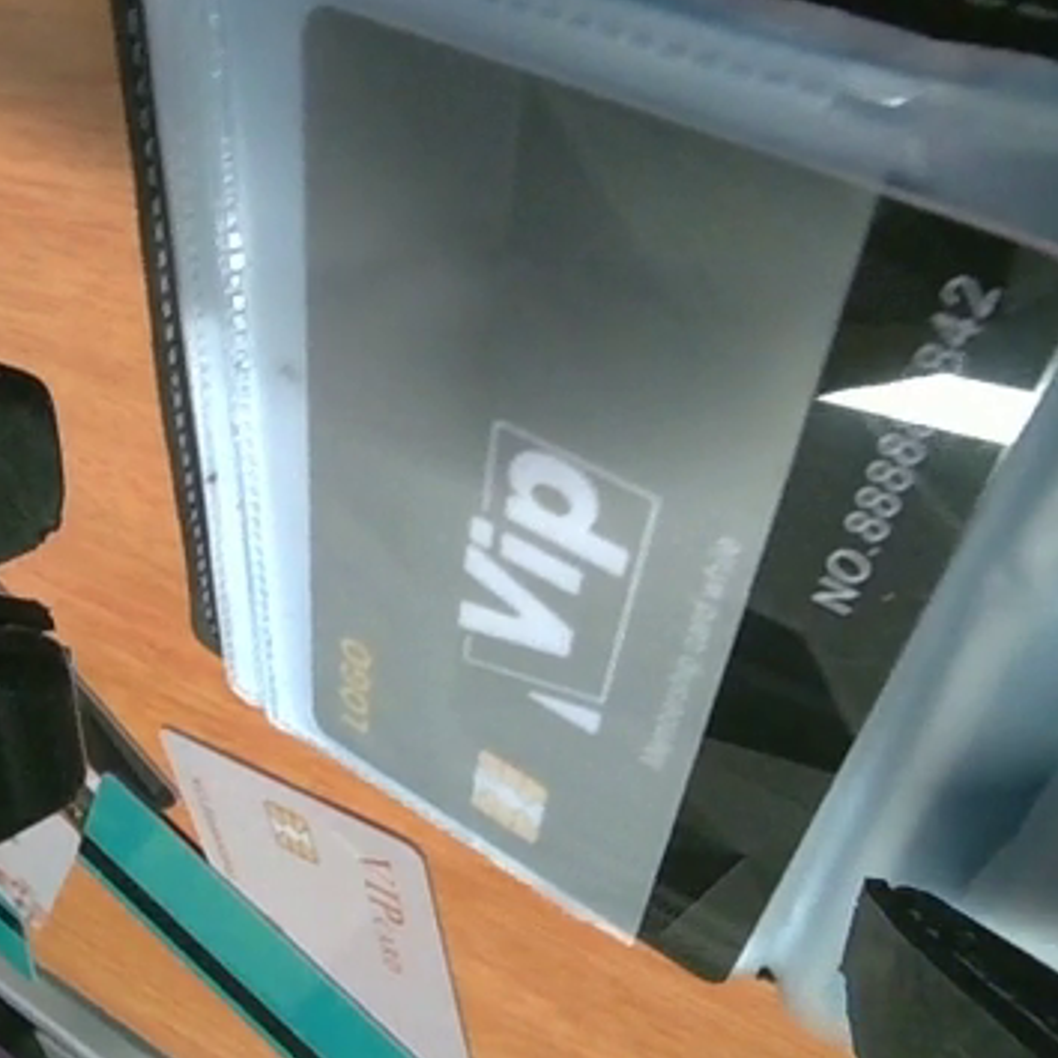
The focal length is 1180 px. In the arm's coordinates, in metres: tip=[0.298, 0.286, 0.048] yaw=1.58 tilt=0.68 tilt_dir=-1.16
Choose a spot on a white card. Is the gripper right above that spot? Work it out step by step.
White card: pixel (342, 886)
Going straight down, the gripper lands at: (580, 749)
Gap right in the image ≈ -0.043 m
Gap up in the image ≈ -0.076 m
Image right, in the arm's axes = (cos(yaw), sin(yaw)) = (cos(1.58), sin(1.58)) = (-0.009, 1.000)
Image up, in the arm's axes = (-sin(yaw), cos(yaw)) = (-1.000, -0.009)
Move = gap right · image right + gap up · image up = -0.043 · (-0.009, 1.000) + (-0.076) · (-1.000, -0.009) = (0.076, -0.042) m
New position = tip + move = (0.298, 0.286) + (0.076, -0.042) = (0.374, 0.244) m
Length of the move = √(0.076² + (-0.042)²) = 0.087 m
Lined up (within 0.02 m)? 0.087 ≥ 0.02, so no
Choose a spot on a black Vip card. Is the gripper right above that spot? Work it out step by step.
Black Vip card: pixel (587, 306)
Going straight down, the gripper lands at: (580, 749)
Gap right in the image ≈ -0.005 m
Gap up in the image ≈ 0.046 m
Image right, in the arm's axes = (cos(yaw), sin(yaw)) = (cos(1.58), sin(1.58)) = (-0.009, 1.000)
Image up, in the arm's axes = (-sin(yaw), cos(yaw)) = (-1.000, -0.009)
Move = gap right · image right + gap up · image up = -0.005 · (-0.009, 1.000) + 0.046 · (-1.000, -0.009) = (-0.046, -0.005) m
New position = tip + move = (0.298, 0.286) + (-0.046, -0.005) = (0.252, 0.281) m
Length of the move = √((-0.046)² + (-0.005)²) = 0.046 m
Lined up (within 0.02 m)? 0.046 ≥ 0.02, so no
